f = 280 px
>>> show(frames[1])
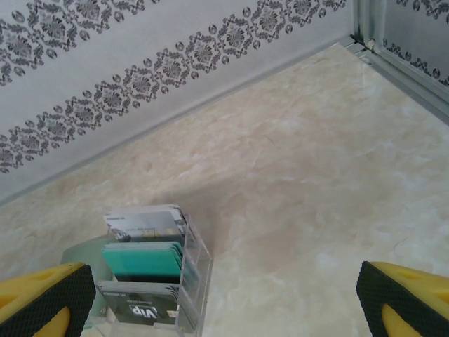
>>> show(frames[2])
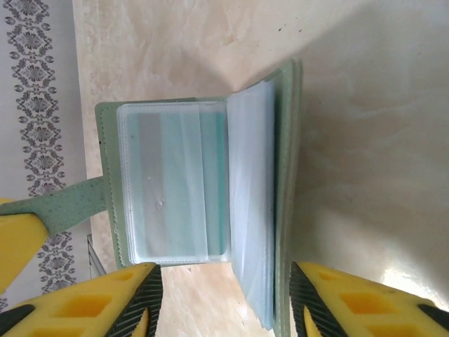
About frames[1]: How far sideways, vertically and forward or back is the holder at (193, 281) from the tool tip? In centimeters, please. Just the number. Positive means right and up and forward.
[-3.0, -14.0, +12.5]
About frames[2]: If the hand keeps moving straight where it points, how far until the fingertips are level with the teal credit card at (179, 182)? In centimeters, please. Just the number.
5.1
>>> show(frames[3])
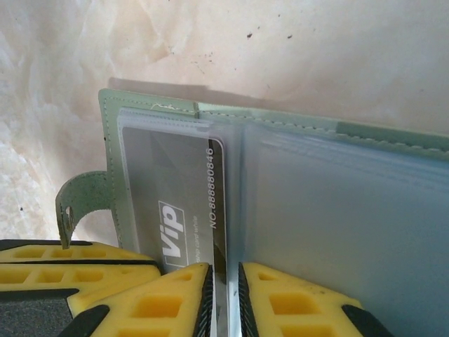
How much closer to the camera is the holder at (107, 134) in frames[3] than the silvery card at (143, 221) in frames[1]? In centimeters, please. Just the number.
15.9
